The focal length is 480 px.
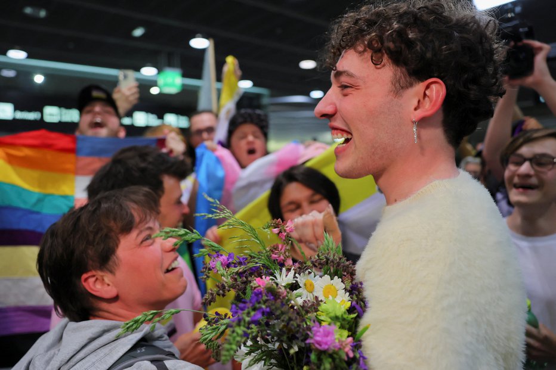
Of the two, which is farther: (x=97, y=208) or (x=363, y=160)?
(x=97, y=208)

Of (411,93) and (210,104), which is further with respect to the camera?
(210,104)

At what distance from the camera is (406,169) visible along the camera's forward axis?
1.13 meters

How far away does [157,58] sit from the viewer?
30.3ft

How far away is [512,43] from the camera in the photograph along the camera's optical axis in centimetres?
223

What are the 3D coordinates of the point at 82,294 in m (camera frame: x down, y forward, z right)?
(0.36, 1.60, -0.65)

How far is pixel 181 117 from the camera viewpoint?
32.9ft

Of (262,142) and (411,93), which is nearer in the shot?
(411,93)

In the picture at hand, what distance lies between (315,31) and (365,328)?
7.81 m

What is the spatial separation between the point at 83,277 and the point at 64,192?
5.14 ft

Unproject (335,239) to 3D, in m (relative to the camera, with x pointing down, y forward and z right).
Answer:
(0.19, 1.69, 0.20)

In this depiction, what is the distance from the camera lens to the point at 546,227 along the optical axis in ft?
7.24

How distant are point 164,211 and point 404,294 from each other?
179 cm

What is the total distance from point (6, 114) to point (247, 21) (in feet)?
13.7

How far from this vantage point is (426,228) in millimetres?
944

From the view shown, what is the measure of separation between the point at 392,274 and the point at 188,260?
2.06m

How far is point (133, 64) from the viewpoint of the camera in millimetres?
9477

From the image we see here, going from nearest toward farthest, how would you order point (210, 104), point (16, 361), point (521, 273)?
point (521, 273)
point (16, 361)
point (210, 104)

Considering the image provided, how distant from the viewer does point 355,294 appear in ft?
3.29

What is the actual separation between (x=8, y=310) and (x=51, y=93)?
265 inches

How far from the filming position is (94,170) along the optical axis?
10.3 feet

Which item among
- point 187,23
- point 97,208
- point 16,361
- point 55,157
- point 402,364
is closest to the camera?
point 402,364

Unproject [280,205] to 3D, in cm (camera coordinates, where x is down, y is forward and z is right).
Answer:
(11, 262, 1)
